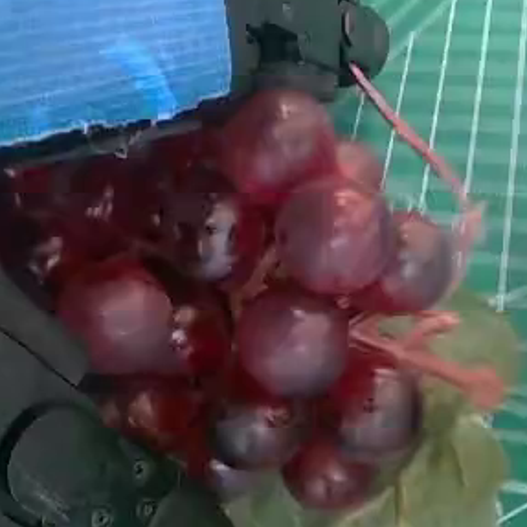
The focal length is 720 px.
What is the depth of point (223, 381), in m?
0.112
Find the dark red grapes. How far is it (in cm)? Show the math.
Position in the image: (283, 309)
Opposite edges: (237, 345), (346, 345)
Apparent size = 346 - 237 = 109 px
Real size: about 1.6 cm
Distance from the camera = focal length * real size / apparent size = 720 * 1.6 / 109 = 10.6 cm
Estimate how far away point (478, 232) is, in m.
0.162
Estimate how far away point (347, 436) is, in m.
0.108
